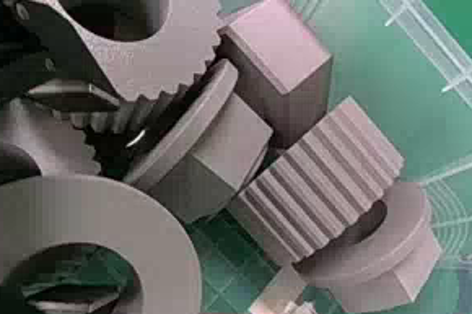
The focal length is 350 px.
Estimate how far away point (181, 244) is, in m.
0.161
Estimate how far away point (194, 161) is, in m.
0.178
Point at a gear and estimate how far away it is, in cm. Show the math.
Location: (21, 126)
Opposite edges: (33, 157), (55, 120)
Size in pixels = √((55 − 33)² + (157 − 120)²) = 43 px
Physical size ≈ 2.2 cm
Depth = focal length × physical size ÷ size in pixels = 350 × 2.2 ÷ 43 = 17.9 cm
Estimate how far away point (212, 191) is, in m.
0.189
